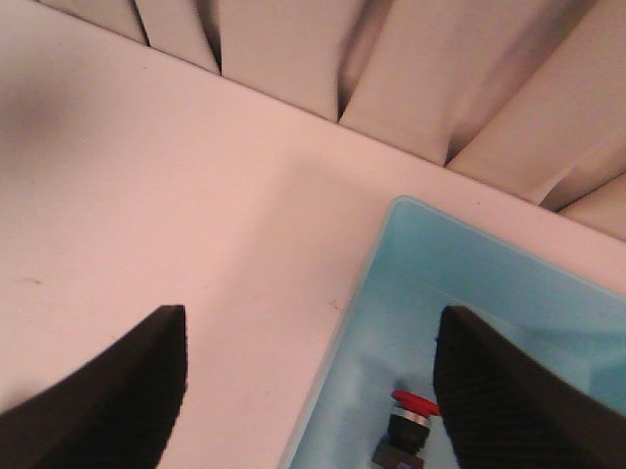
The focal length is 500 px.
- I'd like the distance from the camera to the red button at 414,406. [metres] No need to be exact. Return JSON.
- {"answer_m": 0.36}
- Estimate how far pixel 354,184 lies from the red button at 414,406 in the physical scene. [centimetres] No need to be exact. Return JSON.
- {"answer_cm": 22}
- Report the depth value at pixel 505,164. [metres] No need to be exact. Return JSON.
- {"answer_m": 0.48}
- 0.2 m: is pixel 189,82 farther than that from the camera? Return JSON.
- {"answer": true}
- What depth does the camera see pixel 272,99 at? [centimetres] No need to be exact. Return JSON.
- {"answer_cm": 51}
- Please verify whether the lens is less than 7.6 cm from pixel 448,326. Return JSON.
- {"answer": false}
